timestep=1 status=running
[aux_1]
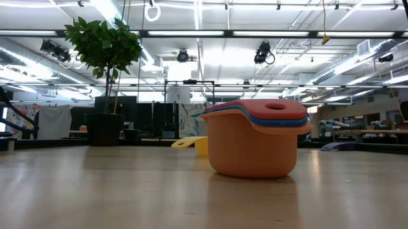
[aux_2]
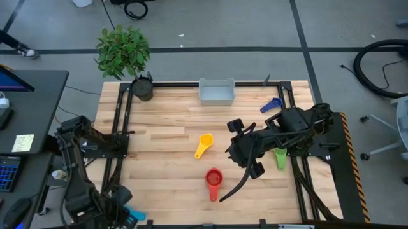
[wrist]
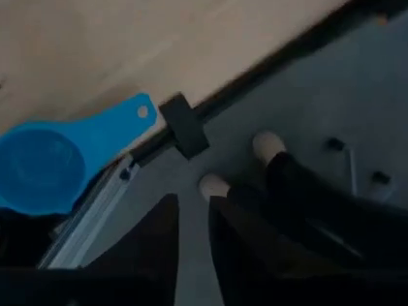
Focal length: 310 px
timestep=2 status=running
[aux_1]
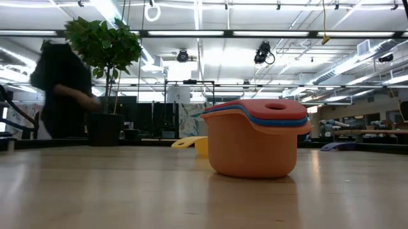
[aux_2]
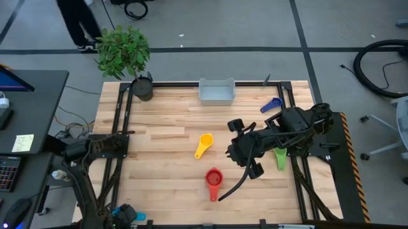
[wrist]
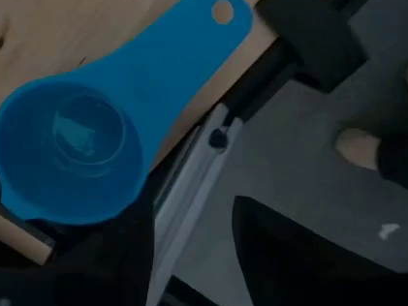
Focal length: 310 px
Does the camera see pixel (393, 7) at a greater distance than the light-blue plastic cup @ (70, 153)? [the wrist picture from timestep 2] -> yes
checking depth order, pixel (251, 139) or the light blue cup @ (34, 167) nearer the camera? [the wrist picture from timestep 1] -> the light blue cup @ (34, 167)
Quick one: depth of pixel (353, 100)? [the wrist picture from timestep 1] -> about 4.8 feet
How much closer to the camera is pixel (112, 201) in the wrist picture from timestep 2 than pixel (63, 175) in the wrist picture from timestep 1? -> 0.3 feet
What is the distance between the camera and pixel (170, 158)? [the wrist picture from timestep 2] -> about 0.6 feet
